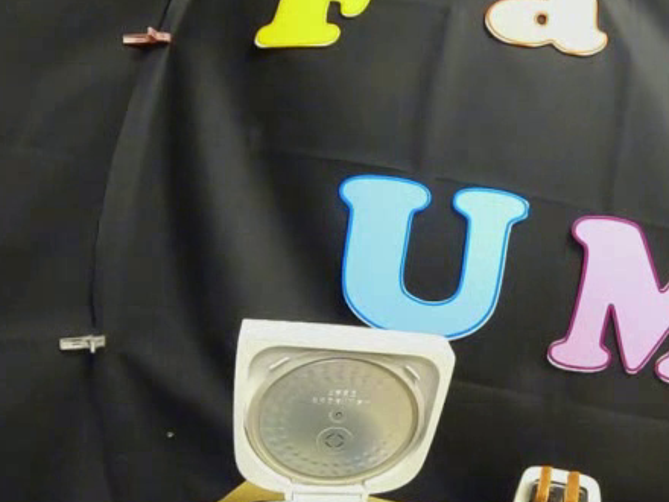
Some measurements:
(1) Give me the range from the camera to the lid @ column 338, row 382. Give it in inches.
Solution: 20.5
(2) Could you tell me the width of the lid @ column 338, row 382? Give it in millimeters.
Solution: 239
